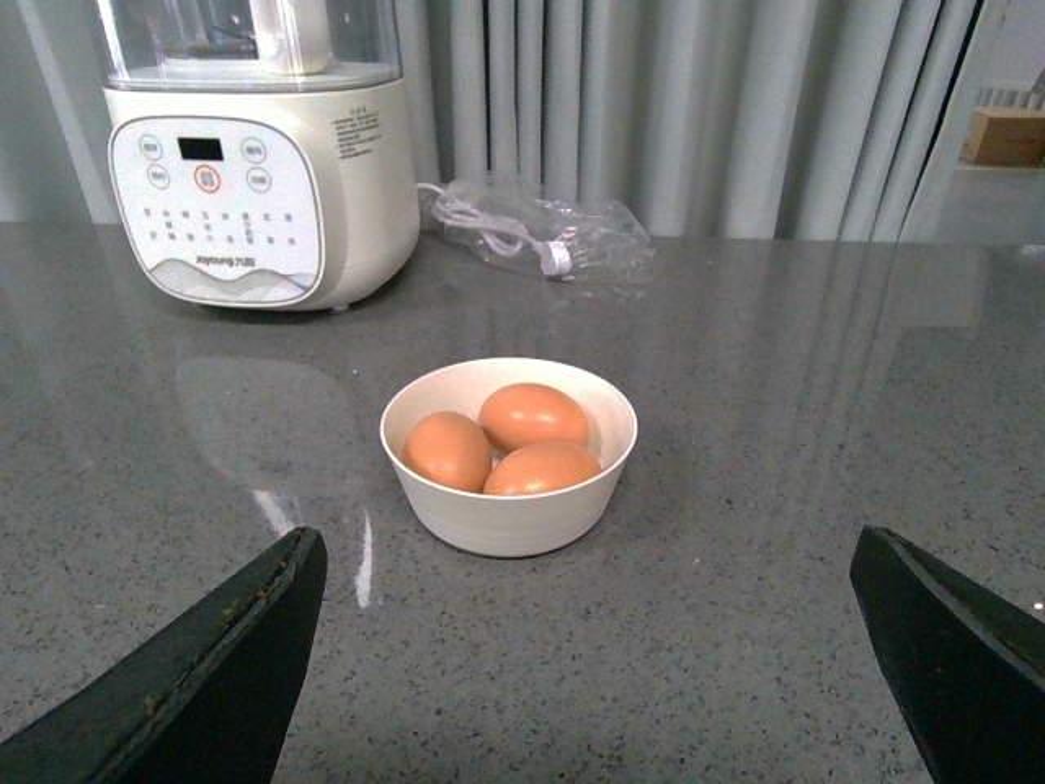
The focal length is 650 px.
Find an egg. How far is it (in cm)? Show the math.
Location: (533, 414)
Opposite edges: (479, 420), (588, 413)
Apparent size = √((588 − 479)² + (420 − 413)²) = 109 px
Actual size ≈ 5.6 cm
Depth = focal length × actual size / apparent size = 650 × 5.6 / 109 = 33.4 cm
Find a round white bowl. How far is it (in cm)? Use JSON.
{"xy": [508, 515], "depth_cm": 26.3}
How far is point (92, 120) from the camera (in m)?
0.687
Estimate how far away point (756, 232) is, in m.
0.721
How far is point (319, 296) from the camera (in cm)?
48.5
